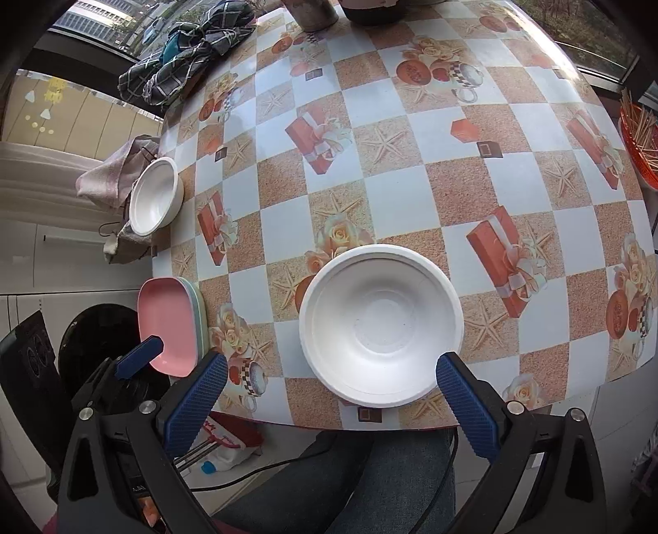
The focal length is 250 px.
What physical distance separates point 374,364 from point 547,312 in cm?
17.9

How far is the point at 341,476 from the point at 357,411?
0.652 feet

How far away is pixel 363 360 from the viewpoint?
0.23 metres

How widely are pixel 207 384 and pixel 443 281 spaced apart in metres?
0.16

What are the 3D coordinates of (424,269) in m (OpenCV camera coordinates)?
(0.068, -0.008, 0.177)

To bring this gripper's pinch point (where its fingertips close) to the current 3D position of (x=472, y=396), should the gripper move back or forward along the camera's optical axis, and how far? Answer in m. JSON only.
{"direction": "back", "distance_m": 0.056}

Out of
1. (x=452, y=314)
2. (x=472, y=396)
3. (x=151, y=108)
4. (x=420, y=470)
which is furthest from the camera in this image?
(x=151, y=108)

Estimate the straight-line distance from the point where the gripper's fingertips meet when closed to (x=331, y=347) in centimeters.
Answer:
9.8

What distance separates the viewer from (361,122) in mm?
240

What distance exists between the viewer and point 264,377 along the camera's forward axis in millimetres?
282

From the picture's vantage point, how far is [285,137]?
0.27 meters

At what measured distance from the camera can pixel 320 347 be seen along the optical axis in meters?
0.22

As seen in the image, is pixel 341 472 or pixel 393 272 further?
pixel 341 472

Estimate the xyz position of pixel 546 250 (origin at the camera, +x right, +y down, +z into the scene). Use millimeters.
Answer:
(205, -28, 175)

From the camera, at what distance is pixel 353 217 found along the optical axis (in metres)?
0.24

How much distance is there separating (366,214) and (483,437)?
21.4cm

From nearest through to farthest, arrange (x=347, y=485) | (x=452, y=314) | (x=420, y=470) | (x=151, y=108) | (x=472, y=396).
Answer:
(x=472, y=396), (x=452, y=314), (x=420, y=470), (x=347, y=485), (x=151, y=108)

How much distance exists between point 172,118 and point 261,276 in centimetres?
41.9

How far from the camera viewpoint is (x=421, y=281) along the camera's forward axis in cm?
19.1

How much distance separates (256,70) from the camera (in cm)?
29.8

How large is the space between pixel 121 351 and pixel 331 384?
93.6cm

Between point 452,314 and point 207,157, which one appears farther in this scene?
point 207,157

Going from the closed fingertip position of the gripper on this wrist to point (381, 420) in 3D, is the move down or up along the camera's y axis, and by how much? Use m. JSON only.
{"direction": "down", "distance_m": 0.108}

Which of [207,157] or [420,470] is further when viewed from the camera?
[207,157]

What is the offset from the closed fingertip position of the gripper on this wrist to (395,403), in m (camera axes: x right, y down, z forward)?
(0.050, 0.062, 0.050)

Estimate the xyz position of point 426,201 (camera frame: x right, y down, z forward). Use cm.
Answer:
(9.0, -7.4, 21.9)

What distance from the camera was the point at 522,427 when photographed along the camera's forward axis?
5.1 centimetres
